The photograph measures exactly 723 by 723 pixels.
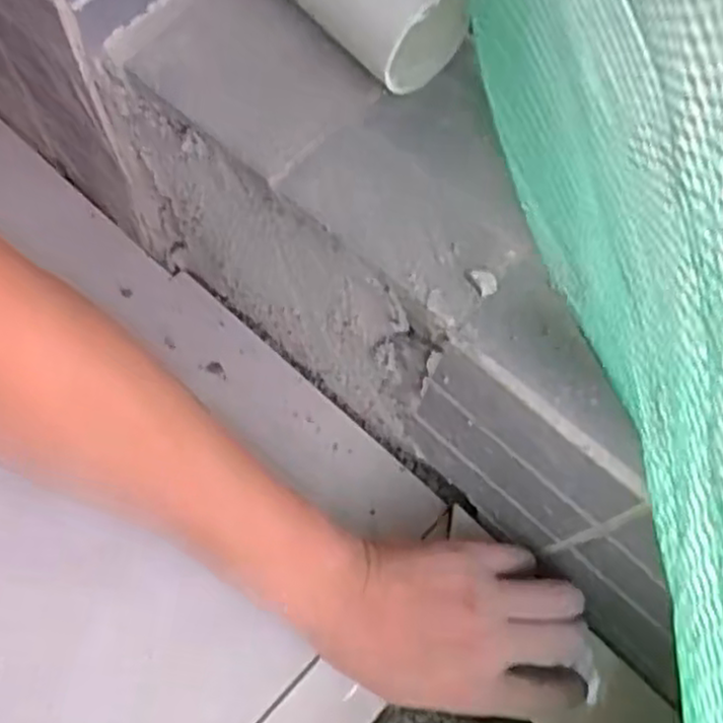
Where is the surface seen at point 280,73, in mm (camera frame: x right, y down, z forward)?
(-38, -134, 343)

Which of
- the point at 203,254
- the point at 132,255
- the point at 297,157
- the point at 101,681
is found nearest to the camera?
the point at 297,157

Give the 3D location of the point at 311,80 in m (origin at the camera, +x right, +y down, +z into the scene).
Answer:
(-0.023, -0.131, 0.344)

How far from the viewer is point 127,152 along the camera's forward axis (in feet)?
1.348

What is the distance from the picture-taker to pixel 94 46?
1.095ft

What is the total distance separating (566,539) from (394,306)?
0.476 feet

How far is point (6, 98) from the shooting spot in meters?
0.493

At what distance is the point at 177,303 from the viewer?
505 millimetres

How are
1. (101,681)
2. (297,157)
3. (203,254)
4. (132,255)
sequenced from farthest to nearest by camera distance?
(132,255), (203,254), (101,681), (297,157)

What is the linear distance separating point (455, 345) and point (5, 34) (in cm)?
30.4

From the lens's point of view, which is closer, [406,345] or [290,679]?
[406,345]

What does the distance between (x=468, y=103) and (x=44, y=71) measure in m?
0.231

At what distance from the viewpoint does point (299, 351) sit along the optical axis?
0.489m

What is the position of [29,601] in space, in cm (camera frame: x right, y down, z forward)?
(-19.1, 13.8, 41.6)

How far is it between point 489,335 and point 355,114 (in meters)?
0.120

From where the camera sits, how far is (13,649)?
0.411 meters

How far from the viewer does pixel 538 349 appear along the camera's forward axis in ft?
0.995

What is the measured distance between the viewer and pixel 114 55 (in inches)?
13.25

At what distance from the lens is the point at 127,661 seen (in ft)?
1.355

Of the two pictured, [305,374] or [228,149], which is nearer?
[228,149]

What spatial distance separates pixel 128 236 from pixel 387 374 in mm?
234

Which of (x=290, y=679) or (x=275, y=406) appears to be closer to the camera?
(x=290, y=679)

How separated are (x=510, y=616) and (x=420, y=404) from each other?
113mm
